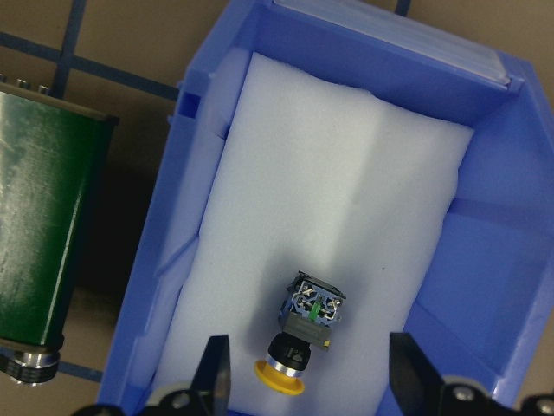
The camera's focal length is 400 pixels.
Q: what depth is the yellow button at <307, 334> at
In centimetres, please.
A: 27.4 centimetres
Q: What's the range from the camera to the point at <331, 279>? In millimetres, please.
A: 306 millimetres
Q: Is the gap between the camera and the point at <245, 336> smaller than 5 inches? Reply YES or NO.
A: NO
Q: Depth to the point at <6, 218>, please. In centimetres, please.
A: 24.9 centimetres
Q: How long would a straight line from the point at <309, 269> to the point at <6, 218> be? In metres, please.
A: 0.204 metres
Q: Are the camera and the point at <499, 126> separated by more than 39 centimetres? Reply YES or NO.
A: NO
